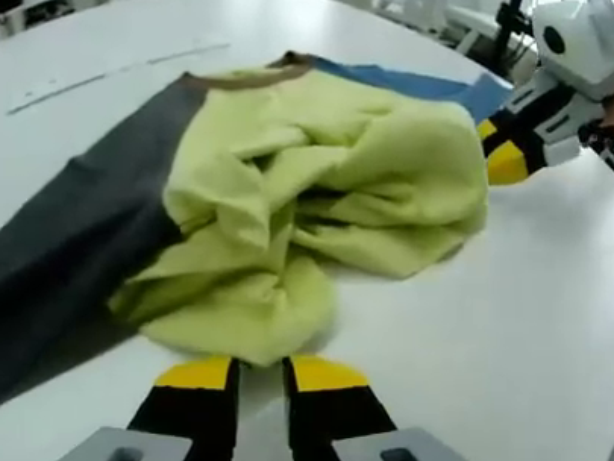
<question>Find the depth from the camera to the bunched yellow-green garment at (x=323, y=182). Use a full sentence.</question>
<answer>The bunched yellow-green garment at (x=323, y=182) sits 15.2 cm from the camera.</answer>
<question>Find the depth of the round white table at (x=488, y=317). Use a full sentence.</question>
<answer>The round white table at (x=488, y=317) sits 15.8 cm from the camera.</answer>
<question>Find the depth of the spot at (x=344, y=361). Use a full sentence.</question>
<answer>The spot at (x=344, y=361) sits 13.3 cm from the camera.</answer>
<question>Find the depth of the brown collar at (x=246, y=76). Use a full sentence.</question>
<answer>The brown collar at (x=246, y=76) sits 27.1 cm from the camera.</answer>
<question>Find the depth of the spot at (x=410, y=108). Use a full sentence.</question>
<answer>The spot at (x=410, y=108) sits 16.1 cm from the camera.</answer>
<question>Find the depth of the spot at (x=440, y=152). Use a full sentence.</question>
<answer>The spot at (x=440, y=152) sits 16.3 cm from the camera.</answer>
